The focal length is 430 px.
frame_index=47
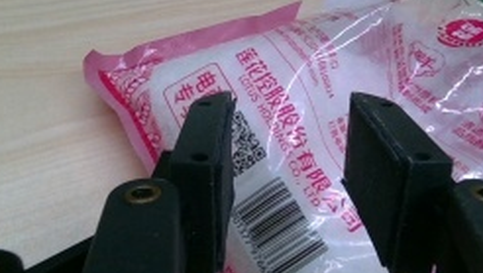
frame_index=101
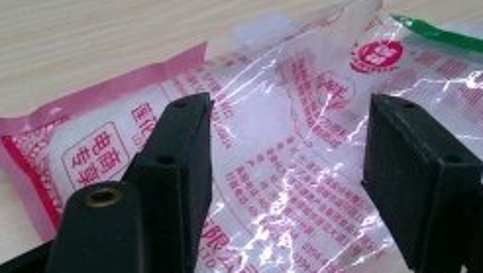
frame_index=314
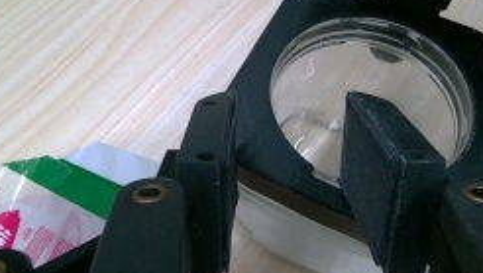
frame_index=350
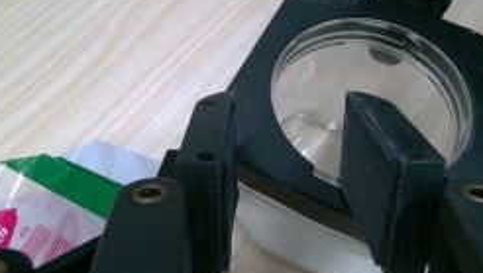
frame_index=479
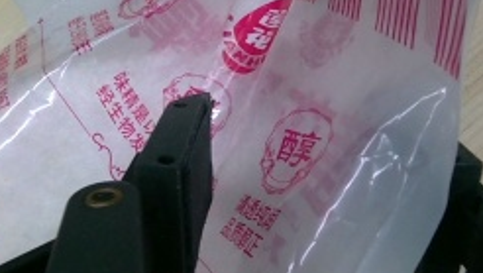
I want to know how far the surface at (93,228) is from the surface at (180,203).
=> 1.4 centimeters.
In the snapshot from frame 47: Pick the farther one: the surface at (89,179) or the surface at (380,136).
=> The surface at (89,179).
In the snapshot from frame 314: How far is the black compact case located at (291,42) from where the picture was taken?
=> 11.8 centimeters.
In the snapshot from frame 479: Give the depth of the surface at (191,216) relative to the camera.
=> 7.3 centimeters.
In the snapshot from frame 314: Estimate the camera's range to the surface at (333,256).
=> 17.0 centimeters.
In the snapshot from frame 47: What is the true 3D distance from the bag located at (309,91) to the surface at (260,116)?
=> 2.1 centimeters.
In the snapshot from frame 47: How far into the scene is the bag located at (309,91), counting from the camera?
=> 15.6 centimeters.
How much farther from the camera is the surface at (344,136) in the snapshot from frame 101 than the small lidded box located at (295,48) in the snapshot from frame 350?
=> 5.2 centimeters.
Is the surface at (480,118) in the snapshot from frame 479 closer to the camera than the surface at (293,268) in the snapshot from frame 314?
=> Yes.
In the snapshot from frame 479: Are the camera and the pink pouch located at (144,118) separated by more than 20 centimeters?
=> No.
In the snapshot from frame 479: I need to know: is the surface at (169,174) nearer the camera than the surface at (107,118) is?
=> Yes.
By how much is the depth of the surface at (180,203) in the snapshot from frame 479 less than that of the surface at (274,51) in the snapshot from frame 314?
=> 4.5 centimeters.
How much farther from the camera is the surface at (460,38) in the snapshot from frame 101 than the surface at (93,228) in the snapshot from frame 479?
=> 13.3 centimeters.
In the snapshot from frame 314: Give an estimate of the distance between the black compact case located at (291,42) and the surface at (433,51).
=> 4.6 centimeters.
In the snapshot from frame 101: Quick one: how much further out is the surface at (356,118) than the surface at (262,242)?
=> 3.2 centimeters.
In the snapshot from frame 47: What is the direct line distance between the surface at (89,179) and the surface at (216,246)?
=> 10.5 centimeters.
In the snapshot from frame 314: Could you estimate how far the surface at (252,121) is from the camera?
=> 10.5 centimeters.
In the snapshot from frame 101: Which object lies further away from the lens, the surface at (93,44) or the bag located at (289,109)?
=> The surface at (93,44).
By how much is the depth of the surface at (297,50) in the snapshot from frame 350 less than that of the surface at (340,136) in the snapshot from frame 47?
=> 3.4 centimeters.
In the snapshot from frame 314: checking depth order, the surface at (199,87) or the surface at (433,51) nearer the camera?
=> The surface at (433,51).
